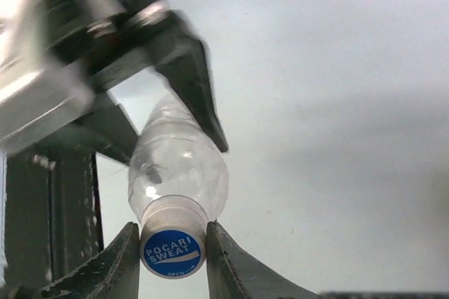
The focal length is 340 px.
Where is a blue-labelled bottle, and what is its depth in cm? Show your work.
Location: (178, 169)
Endpoints: (129, 172), (223, 206)
Apparent span = sqrt((223 - 129)^2 + (206 - 172)^2) = 100 px
Actual span ≈ 5.5 cm
Distance from the camera = focal length * actual span / apparent span = 340 * 5.5 / 100 = 18.7 cm
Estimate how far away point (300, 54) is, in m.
0.541
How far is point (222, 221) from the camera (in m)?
0.439
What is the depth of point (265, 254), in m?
0.423
